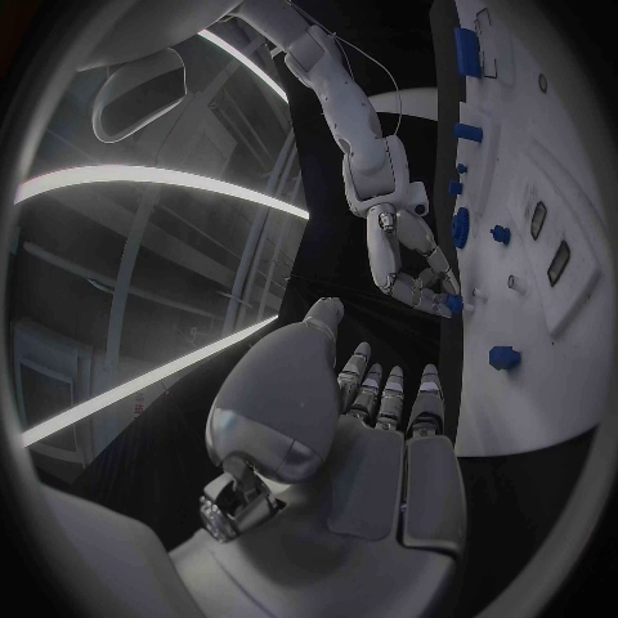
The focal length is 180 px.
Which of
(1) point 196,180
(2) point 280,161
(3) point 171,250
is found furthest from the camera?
(2) point 280,161

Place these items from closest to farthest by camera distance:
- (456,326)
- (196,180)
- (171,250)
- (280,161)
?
1. (456,326)
2. (196,180)
3. (171,250)
4. (280,161)

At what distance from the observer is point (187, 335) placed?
1.929 metres

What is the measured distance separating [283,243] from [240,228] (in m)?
0.794

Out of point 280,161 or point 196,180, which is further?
point 280,161

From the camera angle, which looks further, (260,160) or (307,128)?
(260,160)

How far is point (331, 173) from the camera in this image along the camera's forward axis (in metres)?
1.323

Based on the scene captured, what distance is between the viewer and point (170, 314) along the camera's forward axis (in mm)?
1736

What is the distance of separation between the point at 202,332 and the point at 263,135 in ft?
8.142

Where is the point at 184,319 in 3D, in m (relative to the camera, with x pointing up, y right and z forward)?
(-0.095, -1.638, 1.879)

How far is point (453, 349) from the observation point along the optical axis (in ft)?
0.796

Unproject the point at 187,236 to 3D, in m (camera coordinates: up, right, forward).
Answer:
(0.733, -1.525, 1.728)

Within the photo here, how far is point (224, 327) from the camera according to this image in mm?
2141

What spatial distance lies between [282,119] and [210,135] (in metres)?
1.256

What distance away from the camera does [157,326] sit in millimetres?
1630

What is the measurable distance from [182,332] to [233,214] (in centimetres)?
144.1

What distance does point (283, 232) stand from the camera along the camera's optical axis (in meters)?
2.708

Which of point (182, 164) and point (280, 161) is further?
point (280, 161)

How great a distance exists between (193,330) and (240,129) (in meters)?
2.309

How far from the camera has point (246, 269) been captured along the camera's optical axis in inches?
86.42

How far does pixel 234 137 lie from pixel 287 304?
2.080 meters

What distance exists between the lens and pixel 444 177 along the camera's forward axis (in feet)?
1.178

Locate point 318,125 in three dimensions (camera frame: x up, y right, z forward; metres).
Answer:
(1.248, 0.059, 1.139)
